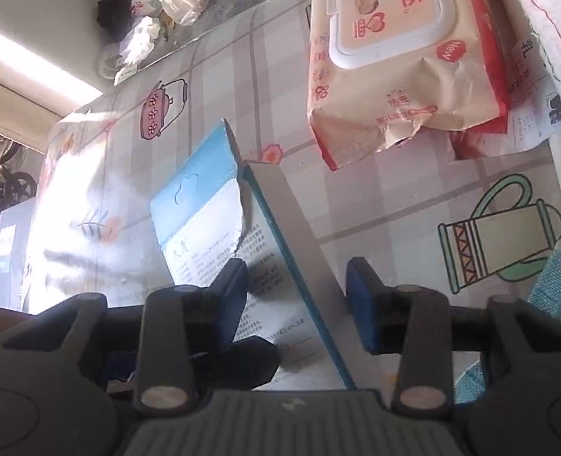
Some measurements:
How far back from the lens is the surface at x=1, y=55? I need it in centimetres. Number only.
147.0
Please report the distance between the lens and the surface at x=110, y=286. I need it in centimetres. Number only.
42.5
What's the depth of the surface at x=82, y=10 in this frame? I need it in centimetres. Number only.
170.0
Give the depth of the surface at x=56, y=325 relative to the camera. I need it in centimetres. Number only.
7.7
